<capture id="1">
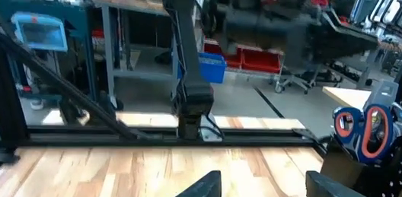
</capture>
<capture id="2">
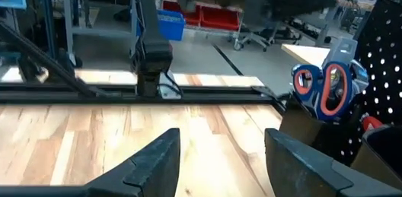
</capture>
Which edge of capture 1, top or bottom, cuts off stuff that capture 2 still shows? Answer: bottom
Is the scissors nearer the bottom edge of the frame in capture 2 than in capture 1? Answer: no
